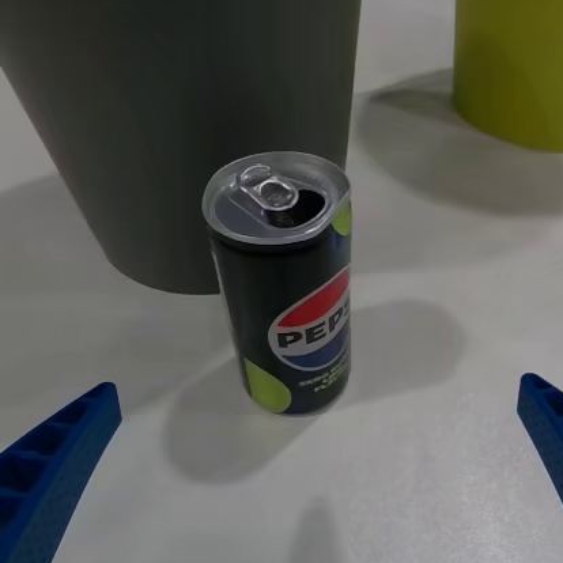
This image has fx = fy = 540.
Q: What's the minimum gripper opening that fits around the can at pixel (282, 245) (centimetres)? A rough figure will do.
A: approximately 5 centimetres
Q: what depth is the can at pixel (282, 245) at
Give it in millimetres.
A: approximately 173 millimetres
